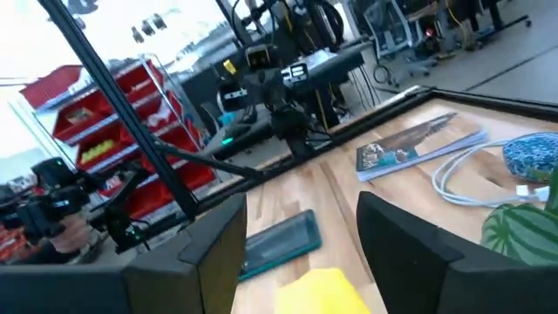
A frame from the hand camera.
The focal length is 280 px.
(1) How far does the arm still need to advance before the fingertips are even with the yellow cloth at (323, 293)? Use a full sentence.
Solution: The gripper's remaining advance to be level with the yellow cloth at (323, 293) is 146 mm.
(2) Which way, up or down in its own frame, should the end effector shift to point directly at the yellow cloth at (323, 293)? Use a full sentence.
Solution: In gripper coordinates, pointing straight at the yellow cloth at (323, 293) requires the gripper to move down.
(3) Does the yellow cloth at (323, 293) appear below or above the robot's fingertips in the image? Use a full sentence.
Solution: The yellow cloth at (323, 293) appears below the robot's fingertips in the image.
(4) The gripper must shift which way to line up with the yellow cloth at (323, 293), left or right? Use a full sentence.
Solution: Compared with the jaws, the yellow cloth at (323, 293) is off to the right.
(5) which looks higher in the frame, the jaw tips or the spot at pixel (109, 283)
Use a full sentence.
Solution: In the frame, the jaw tips appear higher than the spot at pixel (109, 283).
